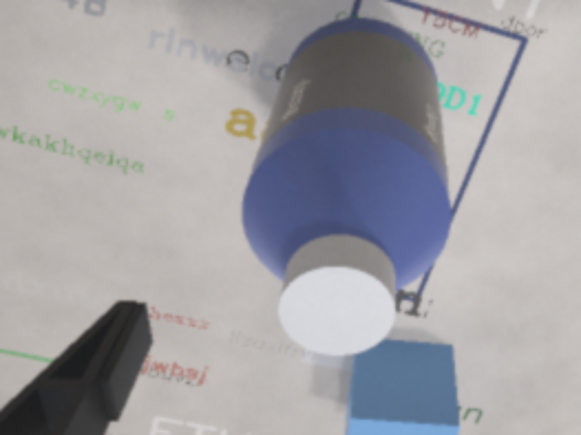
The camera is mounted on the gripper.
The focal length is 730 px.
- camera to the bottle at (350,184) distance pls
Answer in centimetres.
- 20.5 centimetres.
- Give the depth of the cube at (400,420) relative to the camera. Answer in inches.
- 13.5 inches.
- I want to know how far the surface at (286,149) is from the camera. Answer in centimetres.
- 21.6 centimetres.
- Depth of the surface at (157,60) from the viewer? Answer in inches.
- 12.1 inches.
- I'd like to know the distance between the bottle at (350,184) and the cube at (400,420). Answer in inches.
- 6.8 inches.
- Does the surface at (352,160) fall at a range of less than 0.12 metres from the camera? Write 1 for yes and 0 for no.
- 0
